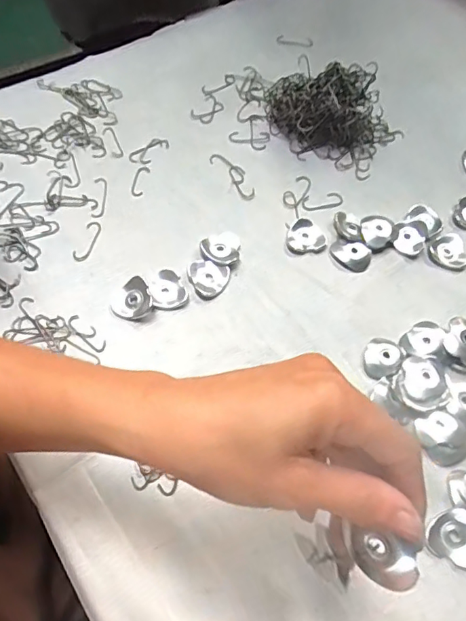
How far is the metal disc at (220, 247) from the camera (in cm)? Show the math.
Edge pixels: (199, 248), (240, 248)
True size: about 3.6 cm
Size in the image = 240 - 199 = 41 px
Focal length: about 500 px
Distance from the camera = focal length * true size / size in the image = 500 * 3.6 / 41 = 43.9 cm
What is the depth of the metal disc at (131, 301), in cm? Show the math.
Edge pixels: (136, 276), (136, 321)
True size: about 3.8 cm
Size in the image = 321 - 276 = 45 px
Distance from the camera = focal length * true size / size in the image = 500 * 3.8 / 45 = 42.2 cm
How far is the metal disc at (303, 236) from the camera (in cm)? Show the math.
Edge pixels: (285, 239), (326, 239)
True size: about 3.7 cm
Size in the image = 326 - 285 = 41 px
Distance from the camera = focal length * true size / size in the image = 500 * 3.7 / 41 = 45.1 cm
